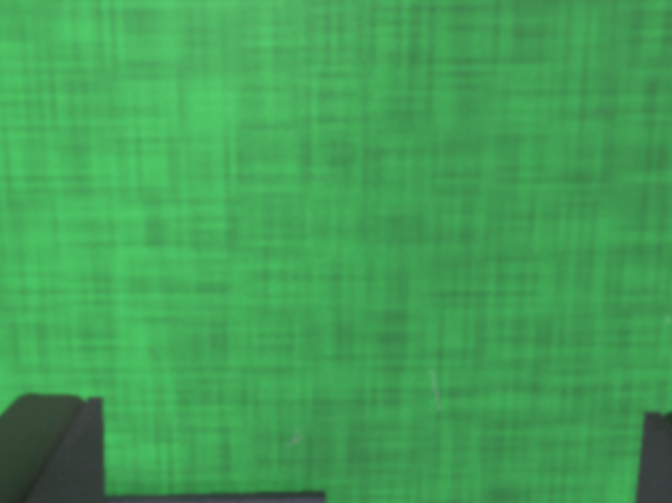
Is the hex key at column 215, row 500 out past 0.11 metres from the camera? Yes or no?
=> Yes
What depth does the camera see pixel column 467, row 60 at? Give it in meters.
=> 0.205 metres
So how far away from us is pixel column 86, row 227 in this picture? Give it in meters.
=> 0.211 metres
